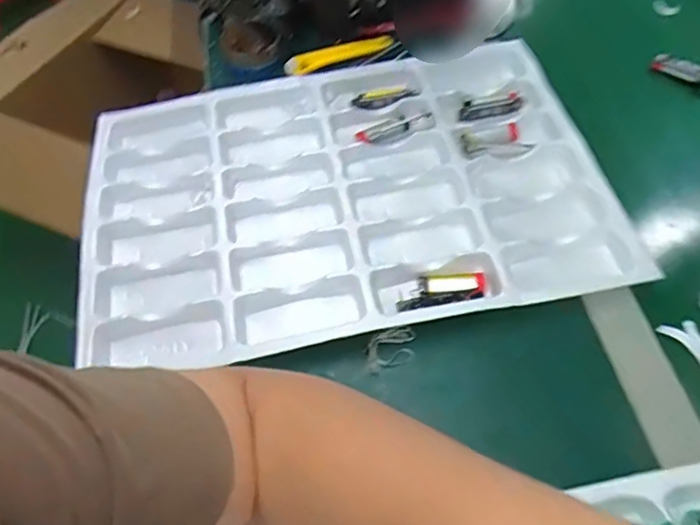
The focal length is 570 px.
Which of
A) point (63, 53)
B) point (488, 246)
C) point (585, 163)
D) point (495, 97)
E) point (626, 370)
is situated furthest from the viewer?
point (63, 53)

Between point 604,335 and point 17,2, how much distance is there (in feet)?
8.62

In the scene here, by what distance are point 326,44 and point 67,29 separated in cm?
101.2

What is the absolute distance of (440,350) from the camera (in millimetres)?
443

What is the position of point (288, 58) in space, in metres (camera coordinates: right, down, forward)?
(-0.071, -0.236, 0.664)

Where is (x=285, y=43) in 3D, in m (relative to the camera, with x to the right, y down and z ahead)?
(-0.074, -0.250, 0.655)

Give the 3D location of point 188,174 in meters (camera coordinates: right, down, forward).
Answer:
(-0.160, -0.087, 0.568)

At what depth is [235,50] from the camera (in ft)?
2.18

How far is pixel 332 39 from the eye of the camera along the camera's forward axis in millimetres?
666

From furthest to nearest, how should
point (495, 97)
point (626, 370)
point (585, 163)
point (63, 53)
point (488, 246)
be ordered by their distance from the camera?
point (63, 53) → point (495, 97) → point (585, 163) → point (488, 246) → point (626, 370)

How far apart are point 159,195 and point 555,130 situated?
0.39m

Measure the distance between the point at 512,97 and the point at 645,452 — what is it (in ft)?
1.18

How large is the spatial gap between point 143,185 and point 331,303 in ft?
0.75

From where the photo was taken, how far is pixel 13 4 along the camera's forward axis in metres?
2.31

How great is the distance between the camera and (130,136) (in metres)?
0.60

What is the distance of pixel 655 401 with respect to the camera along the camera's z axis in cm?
42.4

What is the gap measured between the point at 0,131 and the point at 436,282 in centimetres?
113.2

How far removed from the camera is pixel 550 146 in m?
0.54

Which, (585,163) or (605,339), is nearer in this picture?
(605,339)

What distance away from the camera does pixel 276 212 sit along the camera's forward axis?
21.00 inches

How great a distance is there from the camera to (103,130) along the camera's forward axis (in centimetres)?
59.3

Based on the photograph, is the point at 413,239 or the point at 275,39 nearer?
the point at 413,239

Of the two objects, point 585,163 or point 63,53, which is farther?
point 63,53
